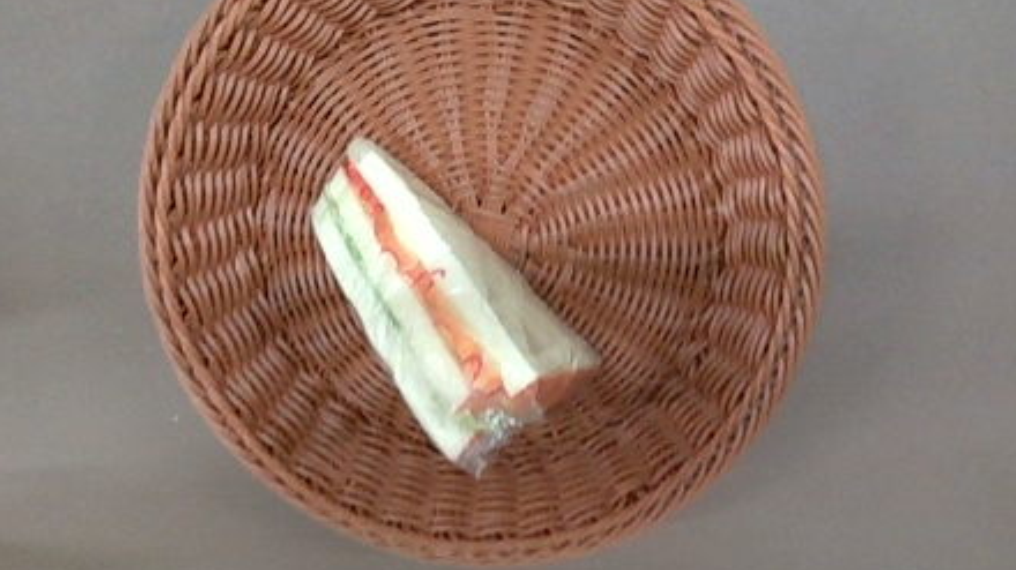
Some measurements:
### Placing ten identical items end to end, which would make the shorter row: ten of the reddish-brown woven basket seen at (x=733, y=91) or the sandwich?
the sandwich

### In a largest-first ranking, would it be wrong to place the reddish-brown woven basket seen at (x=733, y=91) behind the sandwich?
yes

